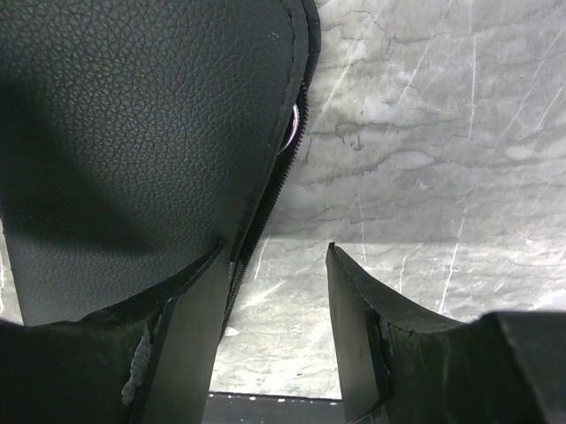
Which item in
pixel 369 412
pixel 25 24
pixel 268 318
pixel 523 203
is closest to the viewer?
pixel 369 412

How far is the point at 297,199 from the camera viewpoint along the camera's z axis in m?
0.15

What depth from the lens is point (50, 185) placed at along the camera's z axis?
0.13 m

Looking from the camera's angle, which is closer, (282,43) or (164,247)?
(282,43)

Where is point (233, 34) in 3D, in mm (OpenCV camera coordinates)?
(-17, -53, 103)

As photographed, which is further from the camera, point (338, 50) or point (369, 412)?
point (338, 50)

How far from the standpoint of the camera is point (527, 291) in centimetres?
17.2

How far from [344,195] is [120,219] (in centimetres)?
9.1

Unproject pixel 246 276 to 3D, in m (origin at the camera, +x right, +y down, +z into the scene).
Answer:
(-0.022, 0.034, 0.178)

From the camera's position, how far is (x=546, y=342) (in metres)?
0.03

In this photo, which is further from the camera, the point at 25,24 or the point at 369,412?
the point at 25,24

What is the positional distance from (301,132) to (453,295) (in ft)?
0.39

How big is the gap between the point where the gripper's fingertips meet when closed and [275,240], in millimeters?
15

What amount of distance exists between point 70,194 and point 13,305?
0.13 meters

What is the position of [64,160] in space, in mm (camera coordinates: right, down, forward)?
(-80, -18, 123)

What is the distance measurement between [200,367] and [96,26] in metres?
0.10

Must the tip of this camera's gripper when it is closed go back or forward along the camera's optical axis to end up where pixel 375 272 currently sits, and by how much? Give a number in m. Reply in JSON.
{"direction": "forward", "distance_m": 0.021}

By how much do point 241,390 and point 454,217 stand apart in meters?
0.19

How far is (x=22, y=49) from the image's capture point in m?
0.10

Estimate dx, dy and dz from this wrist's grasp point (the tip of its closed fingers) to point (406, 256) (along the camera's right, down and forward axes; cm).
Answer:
(6.0, 0.4, 1.4)

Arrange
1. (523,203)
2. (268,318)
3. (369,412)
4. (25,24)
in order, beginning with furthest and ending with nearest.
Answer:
1. (268,318)
2. (523,203)
3. (25,24)
4. (369,412)

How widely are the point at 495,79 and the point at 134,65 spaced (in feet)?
0.39

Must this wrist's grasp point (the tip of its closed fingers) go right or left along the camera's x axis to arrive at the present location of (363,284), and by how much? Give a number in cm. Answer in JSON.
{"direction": "right", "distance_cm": 2.6}

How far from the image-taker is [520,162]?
13.2cm

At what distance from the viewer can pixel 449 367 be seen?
4.1cm

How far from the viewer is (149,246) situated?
5.66 inches

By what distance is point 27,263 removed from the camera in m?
0.14
